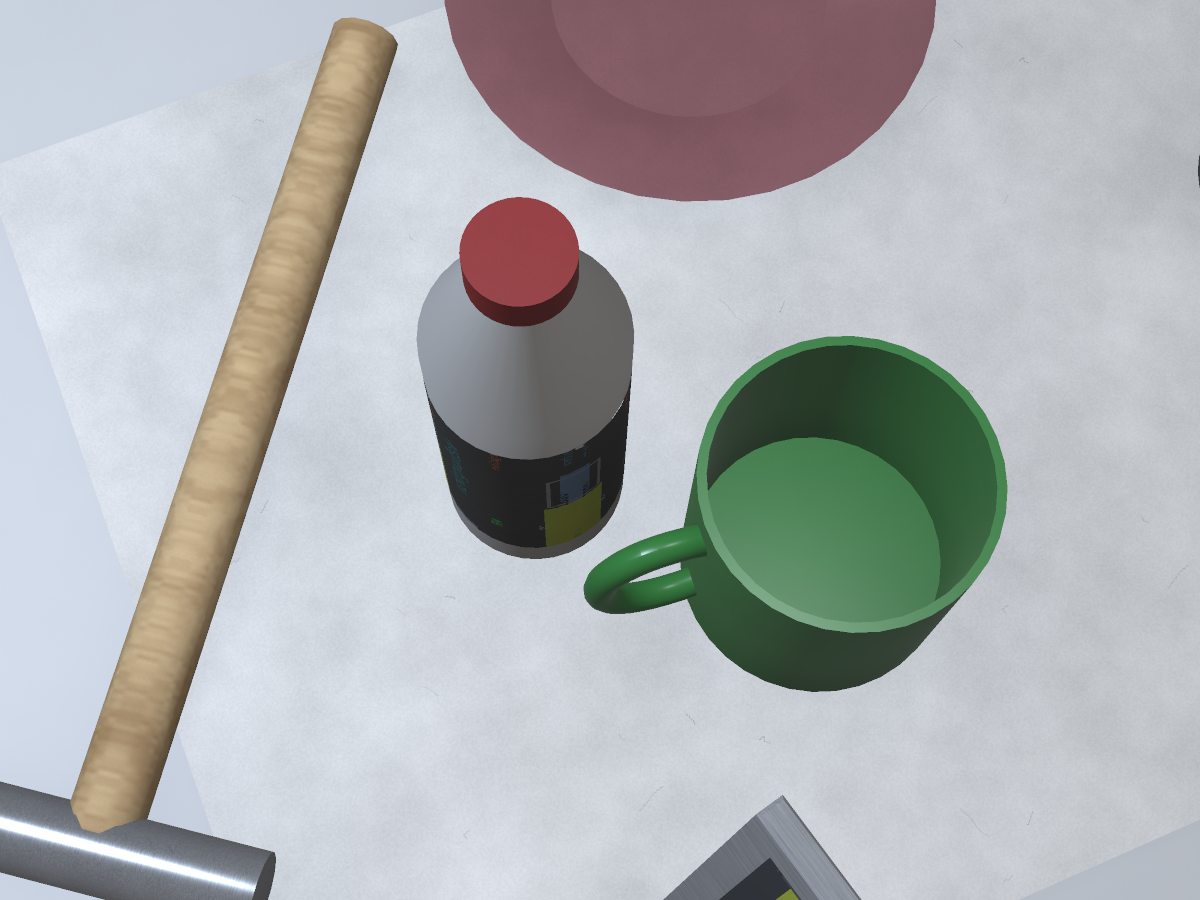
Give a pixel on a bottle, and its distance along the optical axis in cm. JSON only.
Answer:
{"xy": [528, 381], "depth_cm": 47.4}

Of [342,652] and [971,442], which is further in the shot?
[342,652]

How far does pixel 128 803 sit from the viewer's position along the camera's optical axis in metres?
0.562

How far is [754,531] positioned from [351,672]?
0.474 feet

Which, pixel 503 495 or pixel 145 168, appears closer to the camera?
pixel 503 495

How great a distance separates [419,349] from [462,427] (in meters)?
0.025

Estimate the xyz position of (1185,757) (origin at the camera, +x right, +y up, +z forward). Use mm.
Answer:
(194, -102, 593)

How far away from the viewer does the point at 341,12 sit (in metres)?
0.680

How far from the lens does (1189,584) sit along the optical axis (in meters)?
0.612

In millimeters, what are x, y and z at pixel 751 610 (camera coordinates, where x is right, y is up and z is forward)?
(45, -48, 531)

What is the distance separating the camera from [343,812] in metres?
0.584

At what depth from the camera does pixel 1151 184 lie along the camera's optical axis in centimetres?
65.9

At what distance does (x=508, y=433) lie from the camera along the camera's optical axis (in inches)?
19.24

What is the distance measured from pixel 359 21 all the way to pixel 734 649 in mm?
265

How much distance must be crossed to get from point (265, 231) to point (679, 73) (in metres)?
0.165

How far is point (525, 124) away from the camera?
2.128ft

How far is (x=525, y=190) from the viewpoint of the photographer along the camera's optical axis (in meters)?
0.656

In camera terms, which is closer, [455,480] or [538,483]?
[538,483]
